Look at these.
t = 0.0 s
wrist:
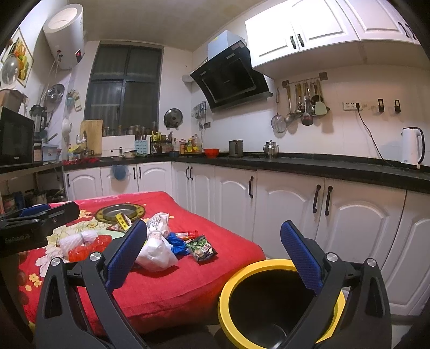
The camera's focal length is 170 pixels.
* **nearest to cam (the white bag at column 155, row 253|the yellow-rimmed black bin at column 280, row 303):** the white bag
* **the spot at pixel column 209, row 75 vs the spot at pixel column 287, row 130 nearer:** the spot at pixel column 287, row 130
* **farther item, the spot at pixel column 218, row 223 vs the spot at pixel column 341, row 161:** the spot at pixel column 218, row 223
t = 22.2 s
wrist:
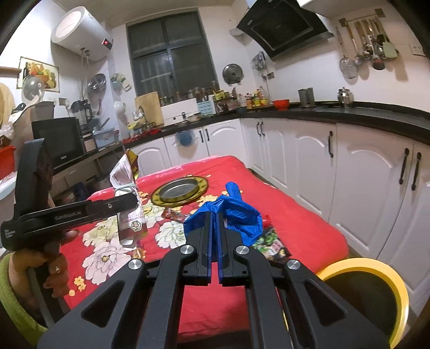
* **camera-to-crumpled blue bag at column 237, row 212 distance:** 0.14 m
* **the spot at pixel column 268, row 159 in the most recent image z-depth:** 1.37 m
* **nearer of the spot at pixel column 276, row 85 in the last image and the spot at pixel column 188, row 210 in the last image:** the spot at pixel column 188, row 210 in the last image
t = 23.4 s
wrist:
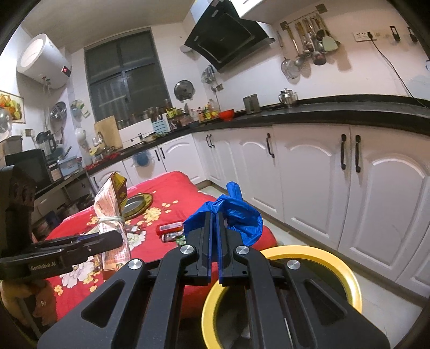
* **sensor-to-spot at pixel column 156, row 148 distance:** 1.68 m
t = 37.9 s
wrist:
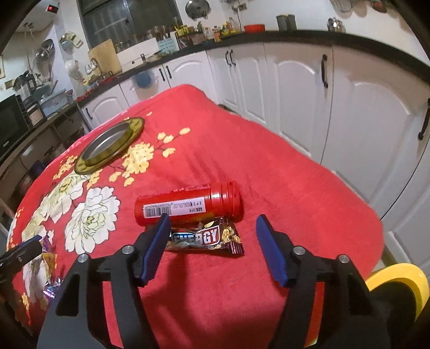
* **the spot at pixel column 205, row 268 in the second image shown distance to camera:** 0.07 m
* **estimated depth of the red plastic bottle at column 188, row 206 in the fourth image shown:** 0.13 m
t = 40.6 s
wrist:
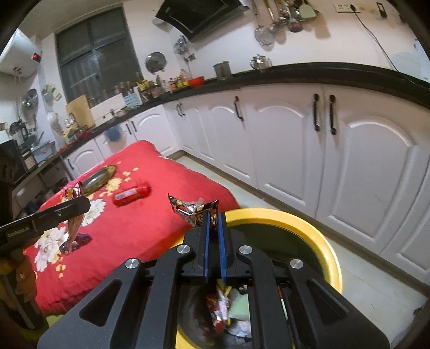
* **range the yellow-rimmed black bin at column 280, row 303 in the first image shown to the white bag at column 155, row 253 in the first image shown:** 0.39 m
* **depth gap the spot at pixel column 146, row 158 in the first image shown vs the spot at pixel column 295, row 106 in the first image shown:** 0.53 m
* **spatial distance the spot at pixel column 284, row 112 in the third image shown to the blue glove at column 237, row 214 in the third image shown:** 0.66 m
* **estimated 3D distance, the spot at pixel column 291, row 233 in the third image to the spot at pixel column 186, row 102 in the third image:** 2.13 m
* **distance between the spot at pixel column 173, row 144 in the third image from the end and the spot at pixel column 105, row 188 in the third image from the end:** 1.66 m
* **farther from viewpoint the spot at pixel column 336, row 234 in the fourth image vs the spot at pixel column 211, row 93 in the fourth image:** the spot at pixel column 211, row 93 in the fourth image
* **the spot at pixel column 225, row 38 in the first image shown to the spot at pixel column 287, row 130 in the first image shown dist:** 1.15 m
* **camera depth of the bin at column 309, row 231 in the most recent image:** 0.22 m
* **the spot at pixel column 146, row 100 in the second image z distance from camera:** 1.88 m
